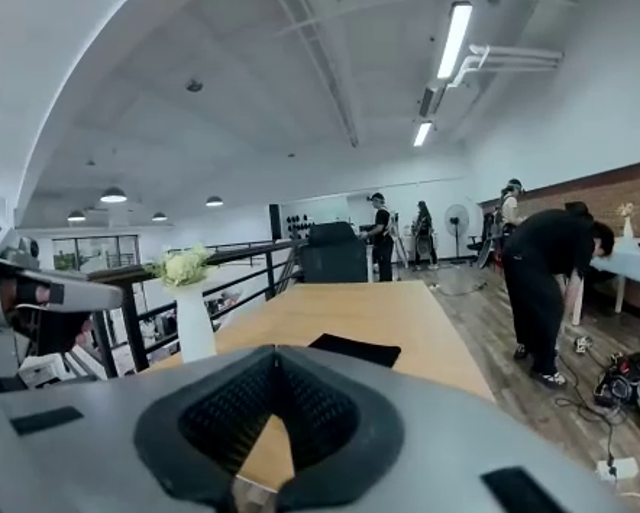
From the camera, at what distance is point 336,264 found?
62.30 inches

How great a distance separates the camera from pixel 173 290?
0.439 metres

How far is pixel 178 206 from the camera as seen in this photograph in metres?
5.415

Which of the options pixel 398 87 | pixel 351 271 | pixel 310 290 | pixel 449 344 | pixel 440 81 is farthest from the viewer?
pixel 398 87

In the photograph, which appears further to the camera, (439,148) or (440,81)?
(439,148)

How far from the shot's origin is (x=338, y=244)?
5.259 feet

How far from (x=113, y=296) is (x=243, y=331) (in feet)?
2.086

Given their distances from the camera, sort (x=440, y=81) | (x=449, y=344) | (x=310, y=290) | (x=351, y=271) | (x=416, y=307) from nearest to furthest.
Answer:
(x=449, y=344), (x=416, y=307), (x=310, y=290), (x=351, y=271), (x=440, y=81)

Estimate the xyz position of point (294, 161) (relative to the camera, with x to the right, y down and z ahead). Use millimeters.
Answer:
(-629, -2541, 5496)

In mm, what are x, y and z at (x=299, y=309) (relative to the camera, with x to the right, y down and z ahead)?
(-89, 234, 953)

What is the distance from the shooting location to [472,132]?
4225 millimetres

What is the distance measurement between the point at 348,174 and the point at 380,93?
2.393 meters

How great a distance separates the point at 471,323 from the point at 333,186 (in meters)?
4.444

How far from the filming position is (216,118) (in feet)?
11.033

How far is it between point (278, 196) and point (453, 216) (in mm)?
4475

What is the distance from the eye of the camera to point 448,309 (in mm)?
2645

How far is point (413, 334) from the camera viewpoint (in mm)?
645

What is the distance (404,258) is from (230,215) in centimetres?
458.3

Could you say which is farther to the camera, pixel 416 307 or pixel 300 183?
pixel 300 183

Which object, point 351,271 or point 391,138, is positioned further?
point 391,138

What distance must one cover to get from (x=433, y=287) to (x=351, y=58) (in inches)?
145.54

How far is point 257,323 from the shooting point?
0.808 meters

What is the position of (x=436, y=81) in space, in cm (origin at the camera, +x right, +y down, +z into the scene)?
(162.9, -221.0, 226.4)
